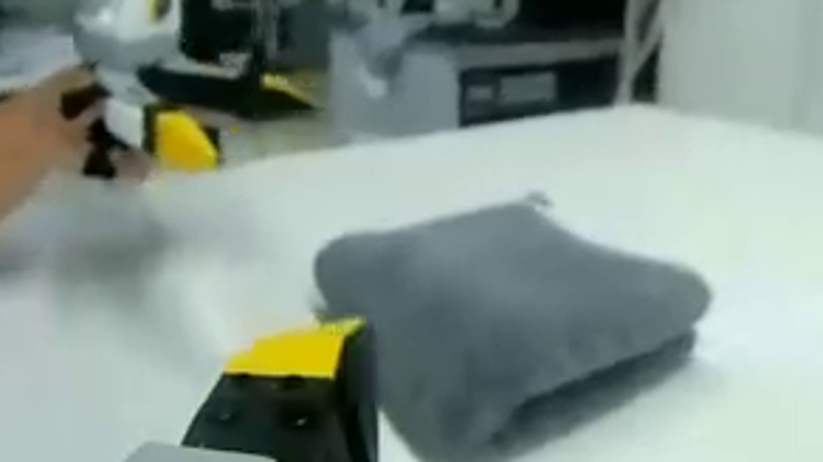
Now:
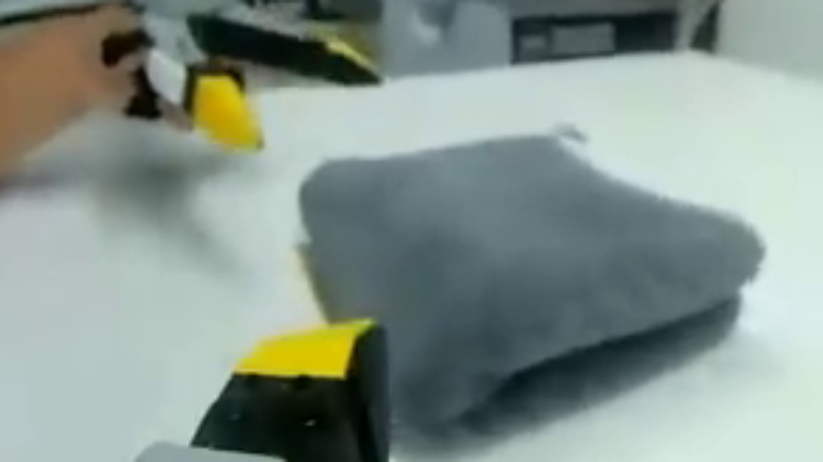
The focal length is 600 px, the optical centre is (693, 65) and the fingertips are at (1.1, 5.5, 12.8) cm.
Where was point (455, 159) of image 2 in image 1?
[438, 228]
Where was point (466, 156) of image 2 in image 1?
[448, 225]
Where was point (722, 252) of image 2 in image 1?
[679, 295]
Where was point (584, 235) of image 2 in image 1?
[566, 289]
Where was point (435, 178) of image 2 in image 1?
[423, 246]
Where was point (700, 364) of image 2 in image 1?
[666, 395]
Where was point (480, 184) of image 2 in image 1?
[465, 250]
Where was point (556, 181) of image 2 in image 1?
[534, 246]
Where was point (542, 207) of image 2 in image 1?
[527, 267]
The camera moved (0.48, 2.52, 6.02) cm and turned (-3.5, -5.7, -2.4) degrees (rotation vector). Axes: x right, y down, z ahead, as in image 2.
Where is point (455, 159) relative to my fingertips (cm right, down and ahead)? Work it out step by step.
Match in image 1: (438, 228)
Lens distortion: too large to triangulate
Depth ≈ 31.0 cm
Right of the camera ≈ -13.2 cm
Down from the camera ≈ 5.2 cm
Offset = (right, down, depth) − fingertips = (-13.2, 5.2, 31.0) − (1.1, 5.5, 12.8) = (-14.3, -0.3, 18.2) cm
Between the fingers? no
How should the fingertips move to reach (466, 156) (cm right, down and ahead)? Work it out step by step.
Match in image 1: (448, 225)
Lens distortion: too large to triangulate
Depth ≈ 32.0 cm
Right of the camera ≈ -12.9 cm
Down from the camera ≈ 5.2 cm
Offset = (right, down, depth) − fingertips = (-12.9, 5.2, 32.0) − (1.1, 5.5, 12.8) = (-14.0, -0.3, 19.2) cm
Between the fingers? no
